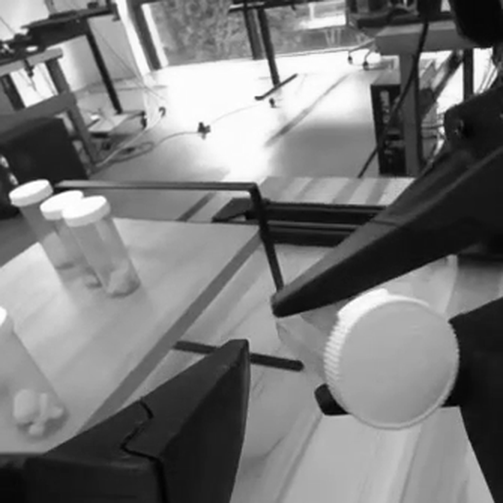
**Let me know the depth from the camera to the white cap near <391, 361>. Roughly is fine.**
9 cm

